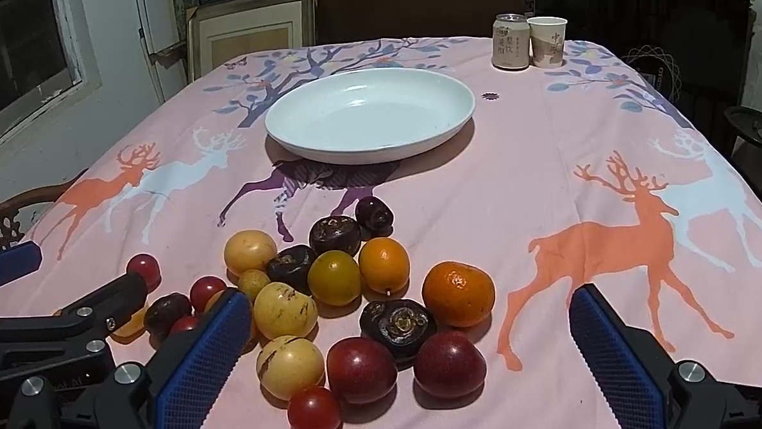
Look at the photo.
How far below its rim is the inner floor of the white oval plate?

1.2 inches.

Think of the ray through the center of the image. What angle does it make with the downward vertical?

52 deg.

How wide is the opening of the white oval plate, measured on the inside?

9.7 inches.

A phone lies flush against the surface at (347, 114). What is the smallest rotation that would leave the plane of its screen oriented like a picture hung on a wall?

87 deg.

